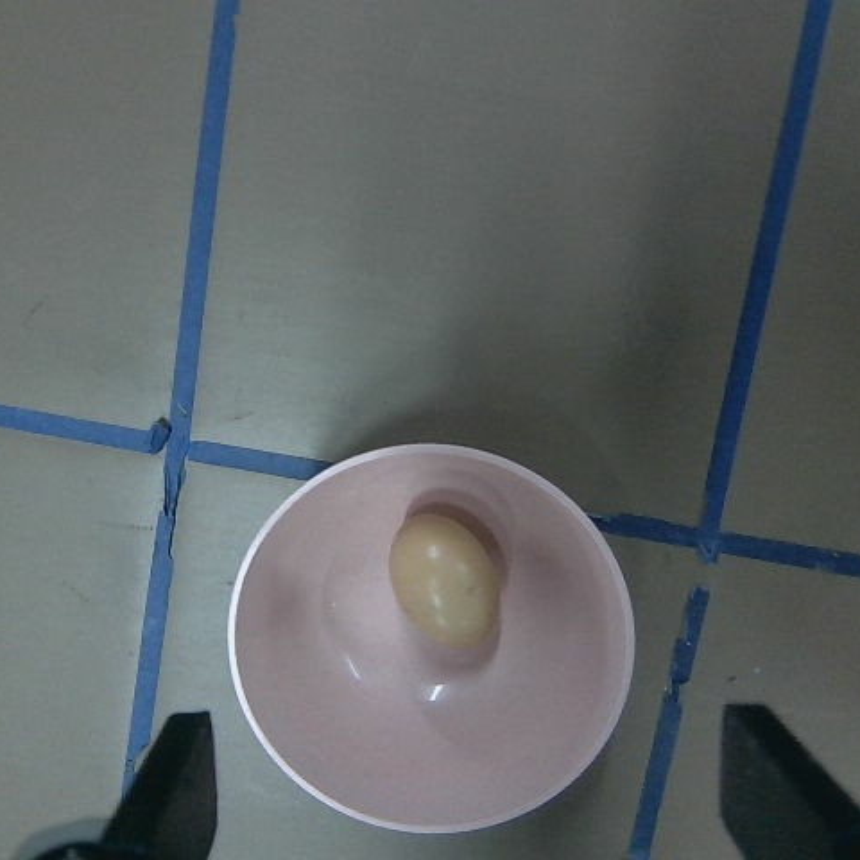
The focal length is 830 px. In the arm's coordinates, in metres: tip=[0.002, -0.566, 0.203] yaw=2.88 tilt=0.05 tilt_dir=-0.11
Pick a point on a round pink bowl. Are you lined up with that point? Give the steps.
Round pink bowl: pixel (418, 735)
Going straight down, the gripper lands at: (447, 517)
Gap right in the image ~ -0.013 m
Gap up in the image ~ -0.097 m
Image right, in the arm's axes = (cos(yaw), sin(yaw)) = (cos(2.88), sin(2.88)) = (-0.966, 0.259)
Image up, in the arm's axes = (-sin(yaw), cos(yaw)) = (-0.259, -0.966)
Move = gap right * image right + gap up * image up = -0.013 * (-0.966, 0.259) + (-0.097) * (-0.259, -0.966) = (0.038, 0.090) m
New position = tip + move = (0.002, -0.566) + (0.038, 0.090) = (0.040, -0.476) m
Length of the move = sqrt(0.038**2 + 0.090**2) = 0.098 m
Lined up (within 0.02 m)? 0.098 >= 0.02, so no
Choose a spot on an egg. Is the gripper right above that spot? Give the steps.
Egg: pixel (447, 574)
Going straight down, the gripper lands at: (447, 517)
Gap right in the image ~ 0.000 m
Gap up in the image ~ -0.022 m
Image right, in the arm's axes = (cos(yaw), sin(yaw)) = (cos(2.88), sin(2.88)) = (-0.966, 0.259)
Image up, in the arm's axes = (-sin(yaw), cos(yaw)) = (-0.259, -0.966)
Move = gap right * image right + gap up * image up = 0.000 * (-0.966, 0.259) + (-0.022) * (-0.259, -0.966) = (0.006, 0.021) m
New position = tip + move = (0.002, -0.566) + (0.006, 0.021) = (0.008, -0.545) m
Length of the move = sqrt(0.006**2 + 0.021**2) = 0.022 m
Lined up (within 0.02 m)? 0.022 >= 0.02, so no
